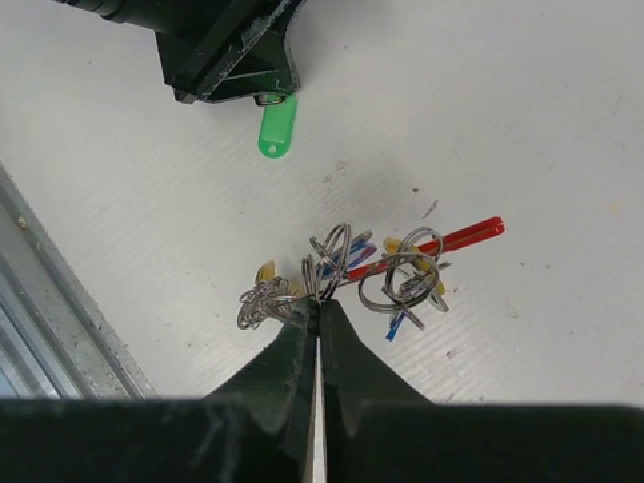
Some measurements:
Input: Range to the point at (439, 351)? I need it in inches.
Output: 13.7 inches
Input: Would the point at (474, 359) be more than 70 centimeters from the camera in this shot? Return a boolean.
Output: false
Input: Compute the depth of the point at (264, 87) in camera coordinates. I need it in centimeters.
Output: 32.9 centimeters
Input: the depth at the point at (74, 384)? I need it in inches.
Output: 14.8 inches
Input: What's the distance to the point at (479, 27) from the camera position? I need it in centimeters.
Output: 35.2 centimeters
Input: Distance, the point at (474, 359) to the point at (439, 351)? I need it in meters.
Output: 0.024 meters
